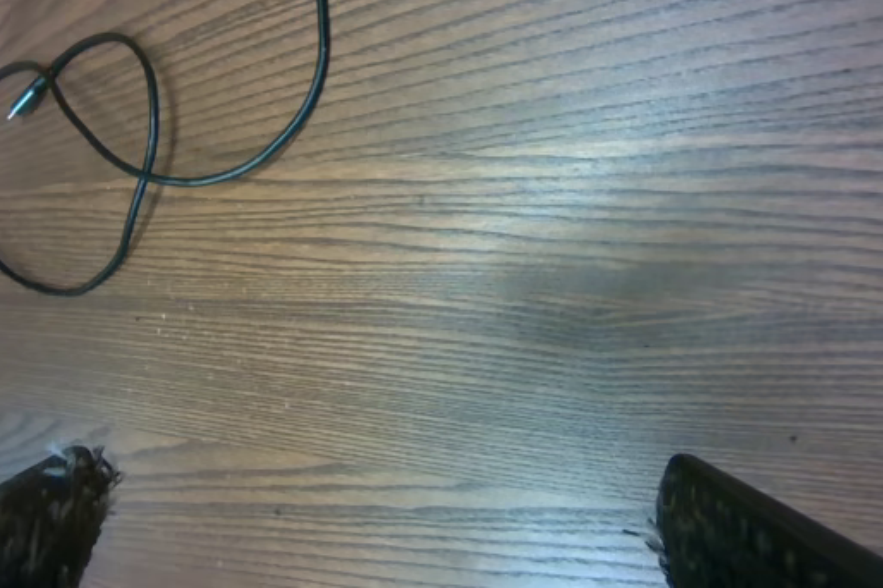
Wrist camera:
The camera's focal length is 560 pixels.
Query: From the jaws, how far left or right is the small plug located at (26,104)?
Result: Left by 23.7 centimeters
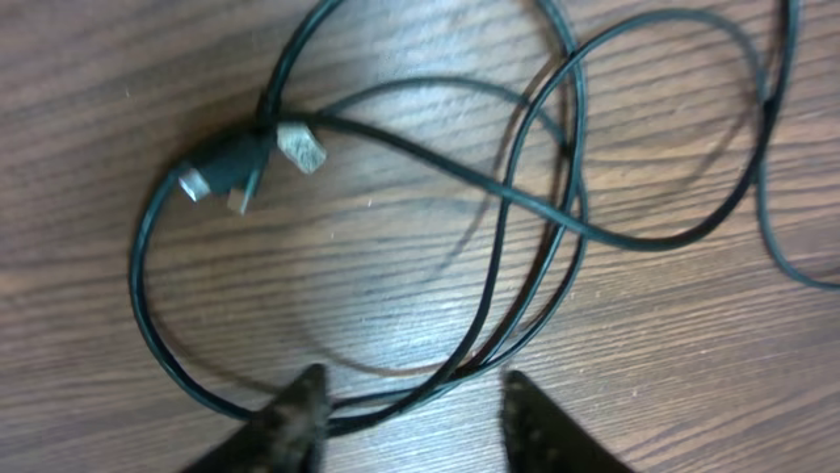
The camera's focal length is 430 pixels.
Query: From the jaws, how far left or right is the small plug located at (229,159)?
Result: Left by 6.1 centimeters
